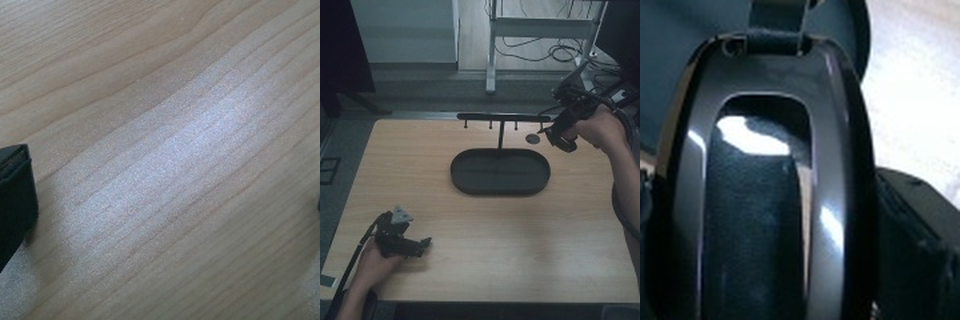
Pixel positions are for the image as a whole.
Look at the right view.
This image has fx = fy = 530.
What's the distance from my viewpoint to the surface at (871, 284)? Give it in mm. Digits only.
92

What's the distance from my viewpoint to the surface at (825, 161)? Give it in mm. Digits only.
89

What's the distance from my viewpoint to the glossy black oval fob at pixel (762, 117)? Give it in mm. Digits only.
90

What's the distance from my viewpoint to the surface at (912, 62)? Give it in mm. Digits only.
332

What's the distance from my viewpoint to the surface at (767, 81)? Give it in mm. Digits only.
91

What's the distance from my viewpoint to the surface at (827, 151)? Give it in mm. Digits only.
89

